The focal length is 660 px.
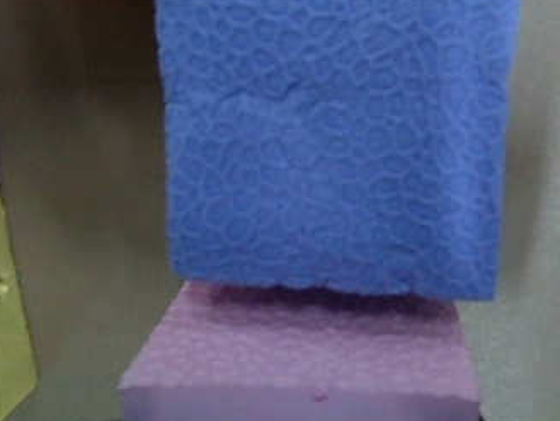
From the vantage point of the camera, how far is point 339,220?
11.0 cm

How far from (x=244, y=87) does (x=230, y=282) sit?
3.4 centimetres

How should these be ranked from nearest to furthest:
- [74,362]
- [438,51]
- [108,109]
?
[438,51] → [108,109] → [74,362]

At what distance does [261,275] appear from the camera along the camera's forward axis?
0.116 metres

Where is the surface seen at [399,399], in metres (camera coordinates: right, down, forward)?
(0.020, 0.031, 0.110)

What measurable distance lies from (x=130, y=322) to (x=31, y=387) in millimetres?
38

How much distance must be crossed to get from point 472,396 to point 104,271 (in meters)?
0.118

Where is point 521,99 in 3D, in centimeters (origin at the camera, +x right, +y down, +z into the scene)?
(5.9, -2.7, 15.3)

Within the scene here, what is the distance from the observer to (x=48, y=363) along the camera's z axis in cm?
20.7

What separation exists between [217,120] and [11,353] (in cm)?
12.2

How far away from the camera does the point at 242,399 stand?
11.4 cm

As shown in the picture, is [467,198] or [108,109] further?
[108,109]

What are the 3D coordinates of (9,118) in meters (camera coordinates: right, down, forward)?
(-0.072, -0.025, 0.185)

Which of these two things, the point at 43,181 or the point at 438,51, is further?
the point at 43,181

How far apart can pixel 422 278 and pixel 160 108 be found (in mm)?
93

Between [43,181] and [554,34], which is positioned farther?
[43,181]

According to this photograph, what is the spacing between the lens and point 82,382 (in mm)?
207

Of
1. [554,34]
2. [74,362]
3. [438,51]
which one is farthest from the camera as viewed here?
[74,362]

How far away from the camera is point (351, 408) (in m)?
0.112

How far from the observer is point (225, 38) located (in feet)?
0.341

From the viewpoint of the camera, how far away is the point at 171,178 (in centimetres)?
11.4

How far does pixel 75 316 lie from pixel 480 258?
5.21 inches

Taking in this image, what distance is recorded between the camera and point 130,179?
0.182 m
